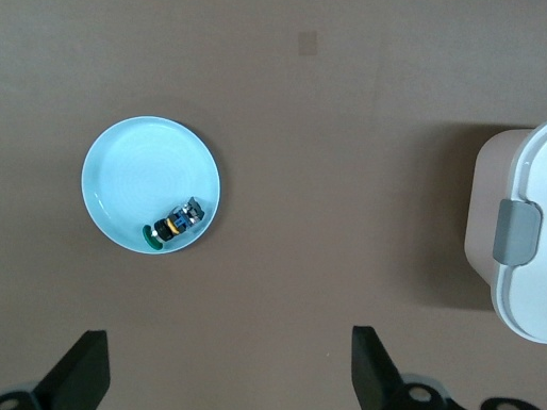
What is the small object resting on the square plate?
The plate is round rather than square, and it holds a small, mostly dark object with green, yellow and blue parts.
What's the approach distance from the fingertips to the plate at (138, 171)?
about 39.6 cm
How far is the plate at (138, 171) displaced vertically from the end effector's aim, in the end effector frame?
3.9 cm up
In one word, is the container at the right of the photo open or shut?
Shut
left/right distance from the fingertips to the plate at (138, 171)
15.2 cm to the left
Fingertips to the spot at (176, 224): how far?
about 37.5 cm
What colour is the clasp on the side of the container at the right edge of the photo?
The clasp is grey.
